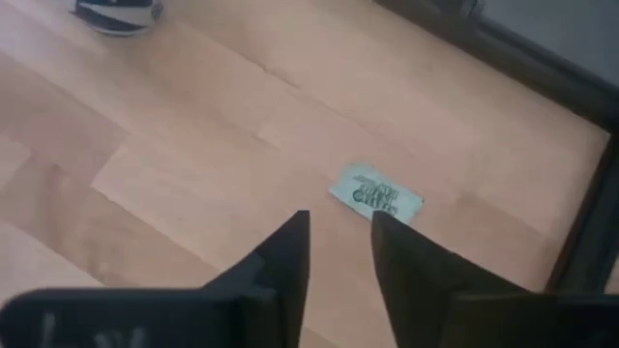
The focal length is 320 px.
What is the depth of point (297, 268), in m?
0.07
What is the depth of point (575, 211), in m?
0.23
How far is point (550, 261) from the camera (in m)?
0.23
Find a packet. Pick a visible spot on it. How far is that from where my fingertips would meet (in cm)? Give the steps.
Where the fingertips would meet: pixel (339, 225), depth ~ 10.9 cm
Packet: pixel (375, 197), depth ~ 22.8 cm
Forward = object depth - fingertip depth = 22.8 - 10.9 = 11.9 cm
Right of the fingertips ~ 3.8 cm
Down from the fingertips ~ 0.0 cm
Straight-line distance = sqrt(forward**2 + right**2 + down**2) = sqrt(11.9**2 + 3.8**2 + 0.0**2) = 12.5 cm
